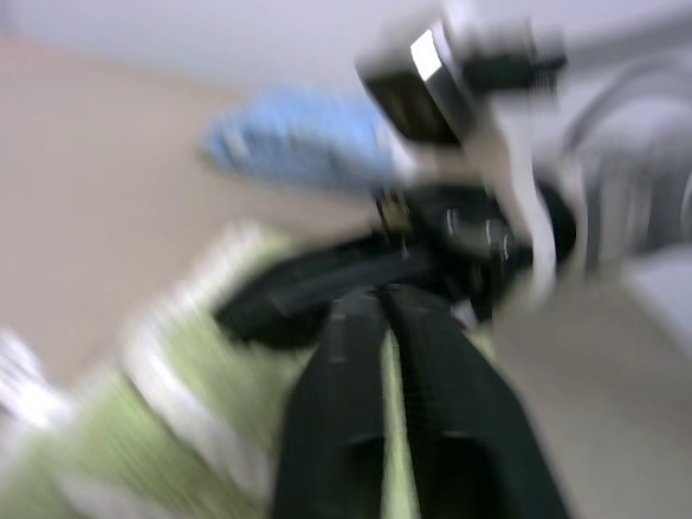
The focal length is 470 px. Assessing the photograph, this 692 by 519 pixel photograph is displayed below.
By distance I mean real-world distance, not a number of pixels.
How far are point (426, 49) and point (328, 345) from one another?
4.31 inches

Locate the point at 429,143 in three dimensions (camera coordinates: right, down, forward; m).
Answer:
(0.031, -0.043, 0.173)

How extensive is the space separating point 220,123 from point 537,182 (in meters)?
0.209

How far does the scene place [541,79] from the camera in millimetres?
146

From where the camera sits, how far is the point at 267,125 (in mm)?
295

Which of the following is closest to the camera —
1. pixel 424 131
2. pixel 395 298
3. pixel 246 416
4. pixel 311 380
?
pixel 311 380

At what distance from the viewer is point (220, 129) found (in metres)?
0.296

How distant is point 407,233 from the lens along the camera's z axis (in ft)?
0.545

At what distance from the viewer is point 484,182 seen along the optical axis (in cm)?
16.8

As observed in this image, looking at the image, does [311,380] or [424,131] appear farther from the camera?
[424,131]

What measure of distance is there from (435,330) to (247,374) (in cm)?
7.7

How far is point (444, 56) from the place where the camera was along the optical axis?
0.146 metres

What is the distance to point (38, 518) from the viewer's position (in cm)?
10.4

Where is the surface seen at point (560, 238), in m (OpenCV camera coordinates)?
(0.081, -0.008, 0.177)

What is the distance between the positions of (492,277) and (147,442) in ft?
0.376

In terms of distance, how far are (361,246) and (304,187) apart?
0.159 m

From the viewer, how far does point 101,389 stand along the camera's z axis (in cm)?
13.0

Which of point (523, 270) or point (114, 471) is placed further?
point (523, 270)

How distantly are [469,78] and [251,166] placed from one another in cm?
18.4

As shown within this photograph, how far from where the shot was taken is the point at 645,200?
0.180m

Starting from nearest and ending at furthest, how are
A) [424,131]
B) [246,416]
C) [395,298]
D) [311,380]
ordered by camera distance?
[311,380] → [395,298] → [246,416] → [424,131]

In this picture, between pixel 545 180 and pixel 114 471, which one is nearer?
pixel 114 471

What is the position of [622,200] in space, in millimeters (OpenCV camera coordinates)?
(107, -23, 181)
